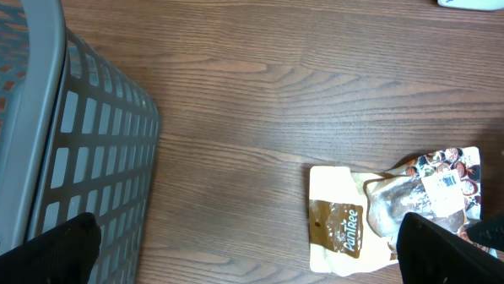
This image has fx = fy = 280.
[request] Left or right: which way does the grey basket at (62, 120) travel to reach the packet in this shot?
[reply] Right.
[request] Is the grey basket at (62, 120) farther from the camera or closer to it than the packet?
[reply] Closer.
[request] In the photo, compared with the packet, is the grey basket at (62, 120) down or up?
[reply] Up.
